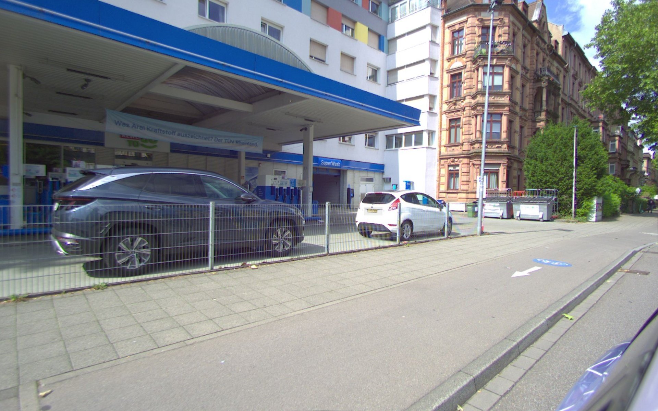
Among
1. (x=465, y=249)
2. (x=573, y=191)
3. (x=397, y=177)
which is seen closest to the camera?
(x=465, y=249)

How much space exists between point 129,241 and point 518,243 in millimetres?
10040

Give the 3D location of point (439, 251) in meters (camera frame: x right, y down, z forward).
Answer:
(2.73, 1.14, 8.05)

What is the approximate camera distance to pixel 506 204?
71.2 ft

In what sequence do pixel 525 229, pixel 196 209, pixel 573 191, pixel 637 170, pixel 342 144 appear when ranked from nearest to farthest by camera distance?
1. pixel 196 209
2. pixel 525 229
3. pixel 573 191
4. pixel 342 144
5. pixel 637 170

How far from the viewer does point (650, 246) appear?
1166 centimetres

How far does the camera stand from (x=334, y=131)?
17662 millimetres

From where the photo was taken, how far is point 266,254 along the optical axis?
6.93m

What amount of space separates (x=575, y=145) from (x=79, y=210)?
25754 millimetres

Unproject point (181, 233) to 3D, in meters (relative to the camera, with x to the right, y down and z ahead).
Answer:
(-2.29, 0.49, 5.45)

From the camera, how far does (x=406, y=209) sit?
9.68 m

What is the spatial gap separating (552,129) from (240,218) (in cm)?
2449

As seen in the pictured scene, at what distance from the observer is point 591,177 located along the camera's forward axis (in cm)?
2063

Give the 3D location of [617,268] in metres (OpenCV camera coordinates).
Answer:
(6.40, 1.40, 7.44)

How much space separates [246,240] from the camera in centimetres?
591

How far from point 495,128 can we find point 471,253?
21.1m

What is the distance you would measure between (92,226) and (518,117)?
3130cm

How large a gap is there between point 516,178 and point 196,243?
29.5 metres

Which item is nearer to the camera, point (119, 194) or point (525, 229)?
point (119, 194)

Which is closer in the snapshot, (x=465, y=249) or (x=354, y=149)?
(x=465, y=249)

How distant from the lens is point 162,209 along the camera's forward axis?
5322 millimetres

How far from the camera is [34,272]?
17.0 ft

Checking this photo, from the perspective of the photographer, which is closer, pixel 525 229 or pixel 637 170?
pixel 525 229
